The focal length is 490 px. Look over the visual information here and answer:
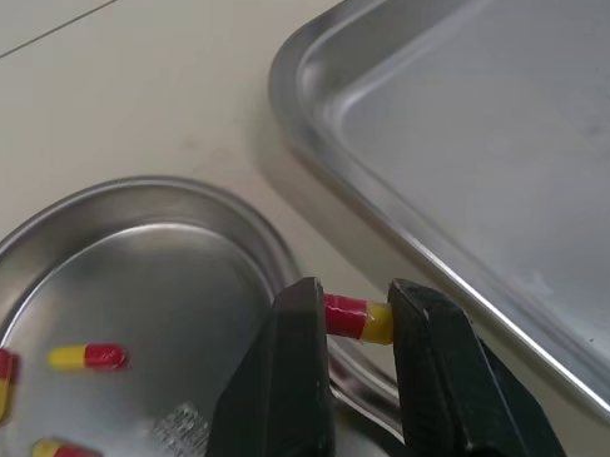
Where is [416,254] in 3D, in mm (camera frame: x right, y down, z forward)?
(35, 8, 155)

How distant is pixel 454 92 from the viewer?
22.4 centimetres

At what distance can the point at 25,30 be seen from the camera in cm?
24.3

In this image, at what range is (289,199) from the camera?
193 mm

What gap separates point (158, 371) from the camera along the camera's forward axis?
15.3 cm

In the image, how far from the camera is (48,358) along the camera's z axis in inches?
6.17

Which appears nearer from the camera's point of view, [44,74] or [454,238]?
[454,238]

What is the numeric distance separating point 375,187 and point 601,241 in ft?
0.31

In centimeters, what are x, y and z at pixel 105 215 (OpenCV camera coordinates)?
(-6.8, -0.4, 17.1)

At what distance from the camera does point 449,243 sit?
0.16 metres

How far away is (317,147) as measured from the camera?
17.8cm

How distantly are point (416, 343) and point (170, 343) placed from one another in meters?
0.10

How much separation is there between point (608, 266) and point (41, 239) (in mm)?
202

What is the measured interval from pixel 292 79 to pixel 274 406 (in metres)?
0.15

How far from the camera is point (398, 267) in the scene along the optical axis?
179 mm

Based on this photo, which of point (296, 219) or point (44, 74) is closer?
point (296, 219)

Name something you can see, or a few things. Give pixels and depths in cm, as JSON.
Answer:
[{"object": "red-yellow capsule", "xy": [360, 318], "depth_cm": 9.5}]

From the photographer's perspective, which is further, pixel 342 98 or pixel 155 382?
pixel 342 98
